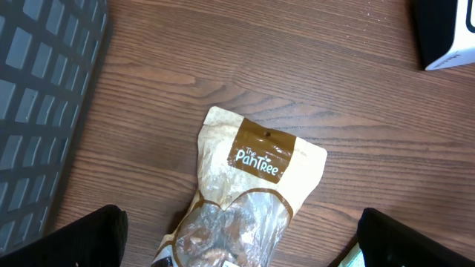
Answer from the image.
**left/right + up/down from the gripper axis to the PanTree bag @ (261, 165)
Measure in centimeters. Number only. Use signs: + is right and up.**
2.7, -8.2

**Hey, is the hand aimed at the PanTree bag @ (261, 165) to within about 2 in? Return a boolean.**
false

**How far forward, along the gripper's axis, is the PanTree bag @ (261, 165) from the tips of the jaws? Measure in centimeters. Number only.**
16.1

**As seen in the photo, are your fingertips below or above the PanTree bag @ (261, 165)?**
below

